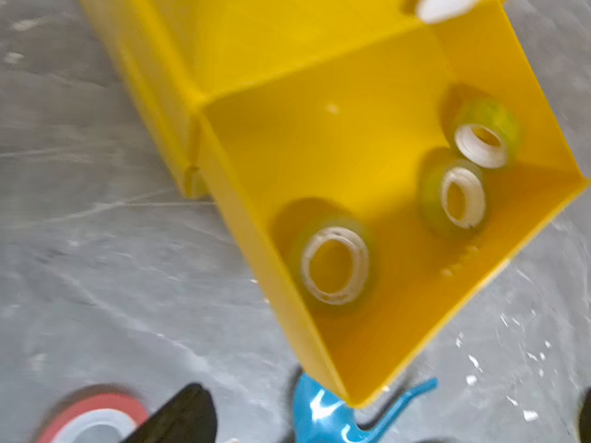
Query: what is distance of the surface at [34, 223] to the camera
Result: 262 mm
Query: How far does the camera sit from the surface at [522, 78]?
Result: 212 mm
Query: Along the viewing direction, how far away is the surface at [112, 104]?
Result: 280 mm
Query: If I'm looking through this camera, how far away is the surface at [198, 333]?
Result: 273 mm
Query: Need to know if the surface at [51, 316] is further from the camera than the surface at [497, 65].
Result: Yes
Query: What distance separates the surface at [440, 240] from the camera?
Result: 231 mm
